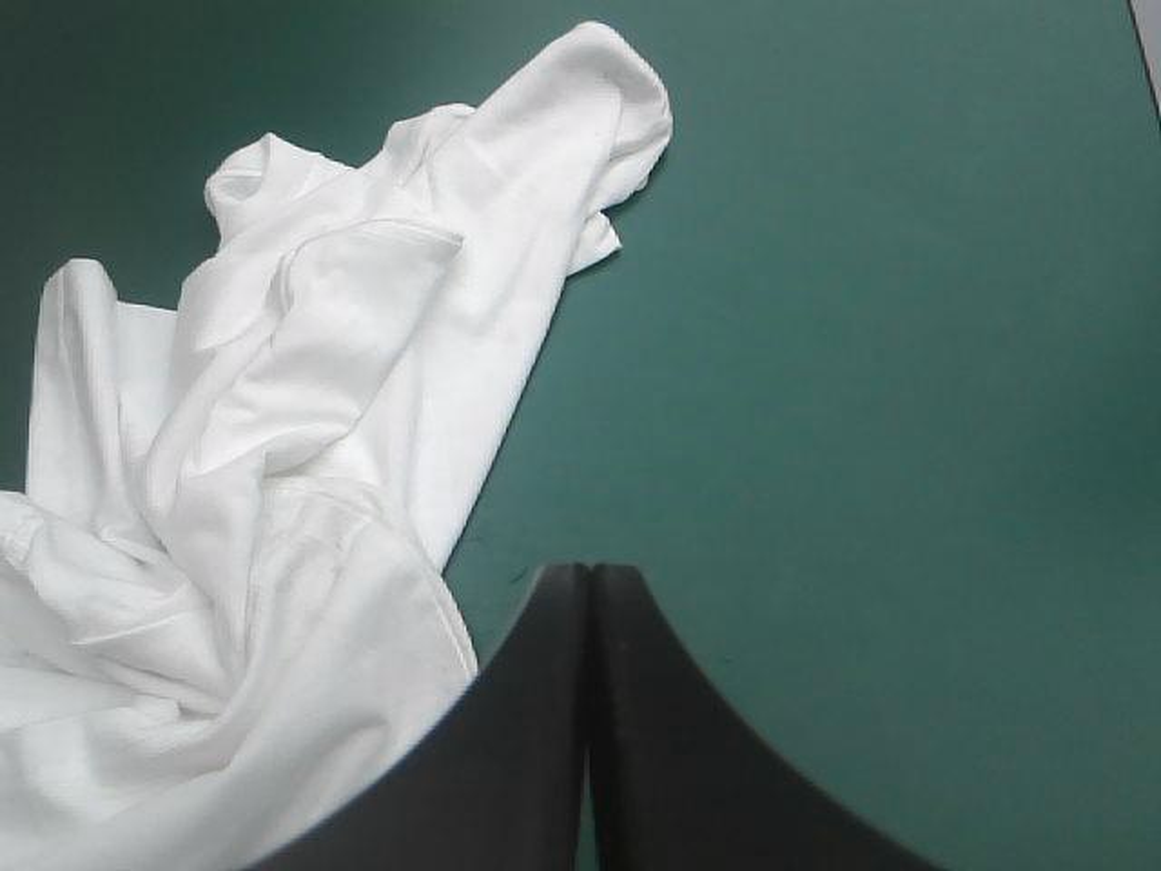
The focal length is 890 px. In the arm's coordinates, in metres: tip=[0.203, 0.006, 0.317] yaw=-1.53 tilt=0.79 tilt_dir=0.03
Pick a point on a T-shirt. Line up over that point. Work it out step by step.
T-shirt: at (273, 456)
Where the gripper would land: (567, 740)
Error right in the image: about -0.122 m
Error up in the image: about 0.103 m
Image right, in the arm's axes = (cos(yaw), sin(yaw)) = (cos(-1.53), sin(-1.53)) = (0.041, -0.999)
Image up, in the arm's axes = (-sin(yaw), cos(yaw)) = (0.999, 0.041)
Move = error right * image right + error up * image up = -0.122 * (0.041, -0.999) + 0.103 * (0.999, 0.041) = (0.098, 0.126) m
Goal = tip + move = (0.203, 0.006) + (0.098, 0.126) = (0.301, 0.132) m
Distance to move = sqrt(0.098^2 + 0.126^2) = 0.160 m
Lined up before the move (within 0.02 m)? 0.160 >= 0.02, so no
